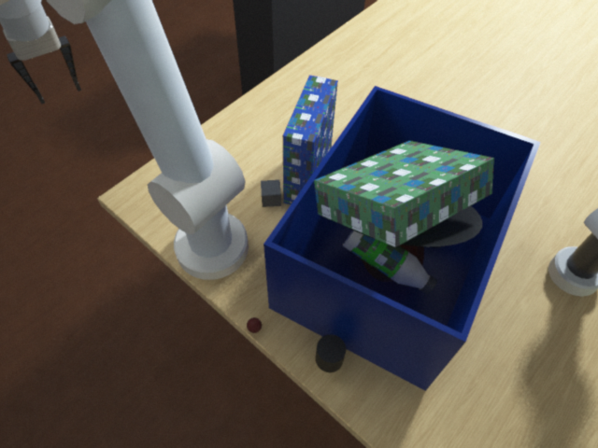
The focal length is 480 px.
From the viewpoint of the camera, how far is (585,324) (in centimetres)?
87.4

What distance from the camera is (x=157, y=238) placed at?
37.86 inches

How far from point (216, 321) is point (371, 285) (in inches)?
33.13

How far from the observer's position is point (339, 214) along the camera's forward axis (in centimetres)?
72.3

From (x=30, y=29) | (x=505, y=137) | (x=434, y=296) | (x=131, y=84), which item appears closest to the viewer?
(x=131, y=84)

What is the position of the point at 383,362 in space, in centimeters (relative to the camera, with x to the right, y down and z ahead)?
(13.9, 22.9, 80.0)

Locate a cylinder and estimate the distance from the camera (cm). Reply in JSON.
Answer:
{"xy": [330, 353], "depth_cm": 78.3}

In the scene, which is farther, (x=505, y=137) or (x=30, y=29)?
(x=505, y=137)

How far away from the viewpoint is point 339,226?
98.2 centimetres

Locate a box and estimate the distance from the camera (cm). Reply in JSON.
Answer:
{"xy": [404, 190], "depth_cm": 66.6}

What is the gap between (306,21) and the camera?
1856 mm

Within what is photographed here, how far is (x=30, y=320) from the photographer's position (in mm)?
1597

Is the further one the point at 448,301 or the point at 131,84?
the point at 448,301

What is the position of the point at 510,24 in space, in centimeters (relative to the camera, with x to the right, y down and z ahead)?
(60.0, -56.6, 139.2)

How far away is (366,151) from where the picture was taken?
1029 millimetres

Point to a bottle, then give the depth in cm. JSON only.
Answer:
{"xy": [391, 261], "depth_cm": 76.2}

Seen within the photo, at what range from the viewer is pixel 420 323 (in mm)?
642

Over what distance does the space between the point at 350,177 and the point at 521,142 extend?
1.053 ft

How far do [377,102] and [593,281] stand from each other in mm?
505

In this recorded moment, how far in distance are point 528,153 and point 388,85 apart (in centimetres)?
48.9
